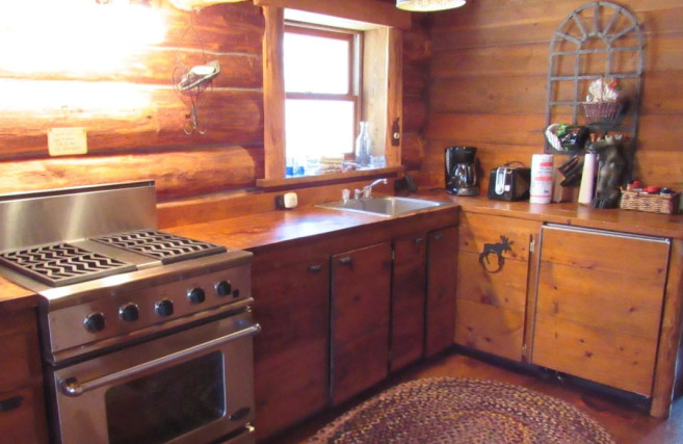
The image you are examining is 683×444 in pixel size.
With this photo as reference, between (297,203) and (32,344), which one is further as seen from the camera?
(297,203)

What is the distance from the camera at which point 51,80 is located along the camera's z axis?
2.08m

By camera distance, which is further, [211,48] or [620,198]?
[620,198]

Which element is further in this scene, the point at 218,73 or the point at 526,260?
the point at 526,260

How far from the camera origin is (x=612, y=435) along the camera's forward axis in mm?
2508

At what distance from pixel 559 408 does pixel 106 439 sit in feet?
6.52

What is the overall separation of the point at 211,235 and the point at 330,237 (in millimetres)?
482

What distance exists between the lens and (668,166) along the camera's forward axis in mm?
3036

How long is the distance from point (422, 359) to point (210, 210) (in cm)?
139

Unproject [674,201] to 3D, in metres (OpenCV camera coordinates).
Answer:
(1.59, -0.10, 2.90)

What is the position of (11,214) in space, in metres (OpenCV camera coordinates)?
(-1.13, -0.03, 1.98)

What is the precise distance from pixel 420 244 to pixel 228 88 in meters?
1.18

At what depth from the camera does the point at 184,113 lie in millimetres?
2499

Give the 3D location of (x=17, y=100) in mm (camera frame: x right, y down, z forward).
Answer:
(-1118, -419, 1995)

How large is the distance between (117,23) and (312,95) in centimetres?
125

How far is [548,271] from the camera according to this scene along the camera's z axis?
2.90 m

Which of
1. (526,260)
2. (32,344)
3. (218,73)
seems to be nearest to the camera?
(32,344)

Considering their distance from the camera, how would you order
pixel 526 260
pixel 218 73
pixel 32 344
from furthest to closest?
pixel 526 260 → pixel 218 73 → pixel 32 344

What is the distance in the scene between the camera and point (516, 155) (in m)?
3.54

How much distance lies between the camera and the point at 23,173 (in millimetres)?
2040

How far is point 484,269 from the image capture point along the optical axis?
3135 mm

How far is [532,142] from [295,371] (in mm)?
2009

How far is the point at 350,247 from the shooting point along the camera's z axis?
2541 mm
